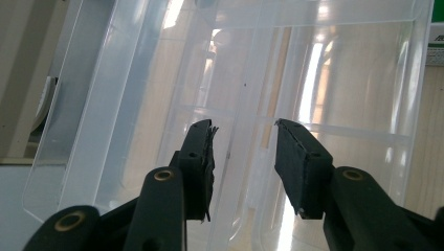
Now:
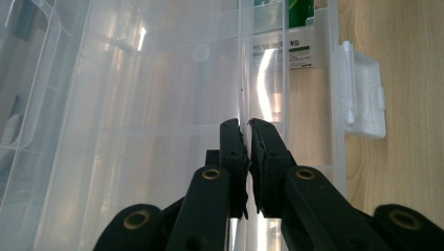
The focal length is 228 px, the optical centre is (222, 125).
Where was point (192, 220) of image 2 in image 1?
on the gripper
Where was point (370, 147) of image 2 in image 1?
out of view
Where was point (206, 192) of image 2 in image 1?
on the gripper
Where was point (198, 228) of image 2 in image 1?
on the gripper
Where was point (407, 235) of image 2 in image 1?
on the gripper
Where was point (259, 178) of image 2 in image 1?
on the gripper
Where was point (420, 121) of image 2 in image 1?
out of view
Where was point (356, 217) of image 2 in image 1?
on the gripper
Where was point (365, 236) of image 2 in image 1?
on the gripper
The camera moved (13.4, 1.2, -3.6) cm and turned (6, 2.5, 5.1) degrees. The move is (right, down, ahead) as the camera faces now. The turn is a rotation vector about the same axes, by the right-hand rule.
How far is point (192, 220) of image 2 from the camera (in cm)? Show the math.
Same point in image 1: it moves with the camera, so can't triangulate
Depth ≈ 5.5 cm
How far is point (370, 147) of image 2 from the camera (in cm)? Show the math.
Same point in image 1: out of view, so can't triangulate
Depth ≈ 22.7 cm
